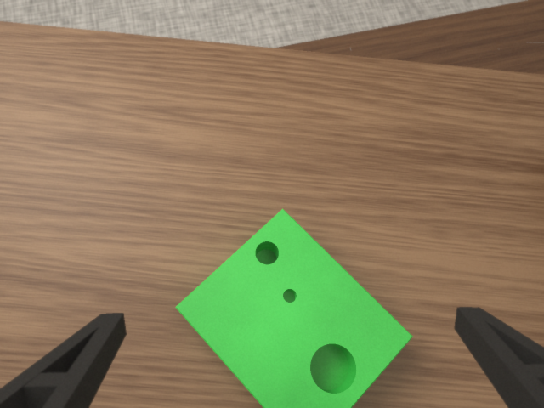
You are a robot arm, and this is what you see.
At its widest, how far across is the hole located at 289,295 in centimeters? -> 0.6 cm
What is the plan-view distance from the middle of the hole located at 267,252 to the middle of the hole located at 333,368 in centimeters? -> 6.1 cm
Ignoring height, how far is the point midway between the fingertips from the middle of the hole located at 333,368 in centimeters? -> 3.2 cm
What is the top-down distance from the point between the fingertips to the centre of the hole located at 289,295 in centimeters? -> 2.0 cm
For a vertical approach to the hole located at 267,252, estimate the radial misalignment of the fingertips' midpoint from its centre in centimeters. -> 3.9 cm
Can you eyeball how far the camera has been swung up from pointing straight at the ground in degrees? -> 19°
